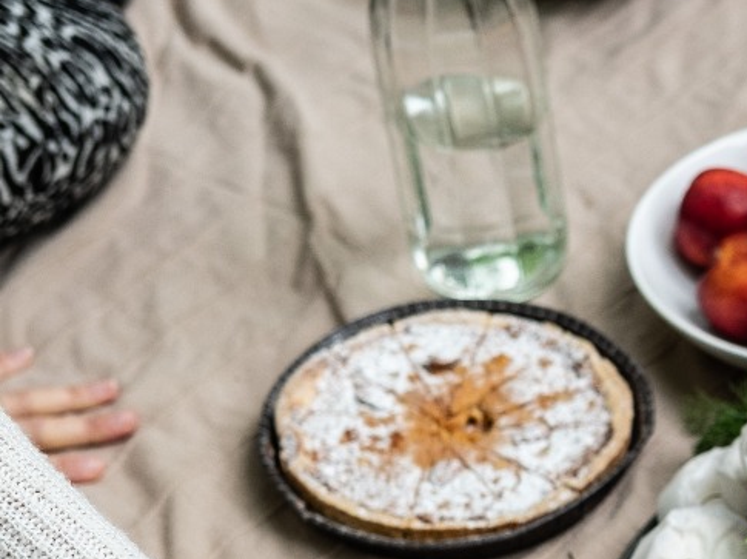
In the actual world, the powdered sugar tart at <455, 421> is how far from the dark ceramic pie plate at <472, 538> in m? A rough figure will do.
0.1 m
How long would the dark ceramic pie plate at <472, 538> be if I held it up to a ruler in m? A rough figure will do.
0.2 m
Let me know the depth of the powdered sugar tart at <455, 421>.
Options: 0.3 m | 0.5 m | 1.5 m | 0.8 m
1.5 m
